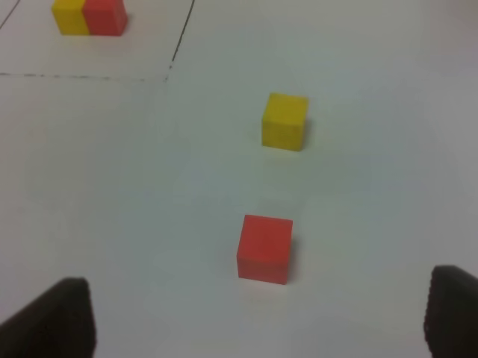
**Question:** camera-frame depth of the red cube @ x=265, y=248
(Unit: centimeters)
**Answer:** roughly 35.7 centimeters

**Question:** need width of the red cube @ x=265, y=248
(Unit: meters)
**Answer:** roughly 0.041 meters

